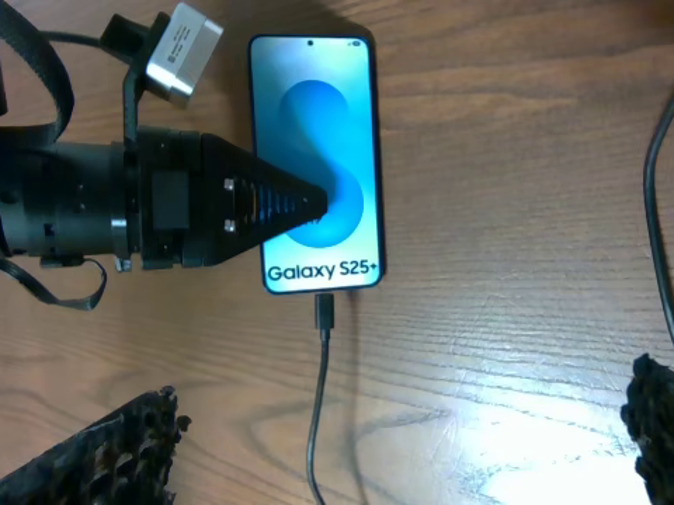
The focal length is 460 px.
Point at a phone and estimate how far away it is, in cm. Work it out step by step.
Pixel: (316, 131)
Endpoints: (310, 36), (325, 290)
Size in the image = sqrt((325 - 310)**2 + (290 - 36)**2) = 254 px
Real size ~ 15.8 cm
Distance = focal length * real size / size in the image = 460 * 15.8 / 254 = 28.6 cm
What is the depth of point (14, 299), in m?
0.539
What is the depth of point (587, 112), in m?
0.233
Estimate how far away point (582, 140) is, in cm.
23.5
